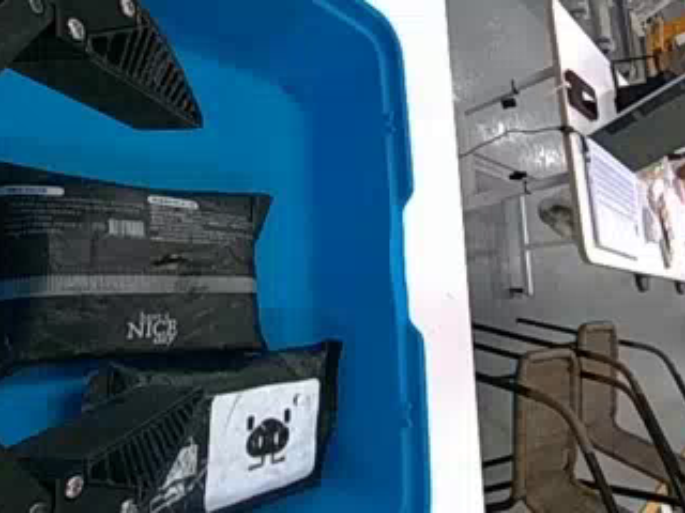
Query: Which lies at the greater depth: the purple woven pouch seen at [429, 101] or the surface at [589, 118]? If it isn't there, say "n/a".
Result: n/a
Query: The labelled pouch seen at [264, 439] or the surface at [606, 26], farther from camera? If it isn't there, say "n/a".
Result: The surface at [606, 26].
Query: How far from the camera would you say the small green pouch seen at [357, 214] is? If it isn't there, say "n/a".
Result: n/a
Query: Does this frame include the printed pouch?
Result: Yes.
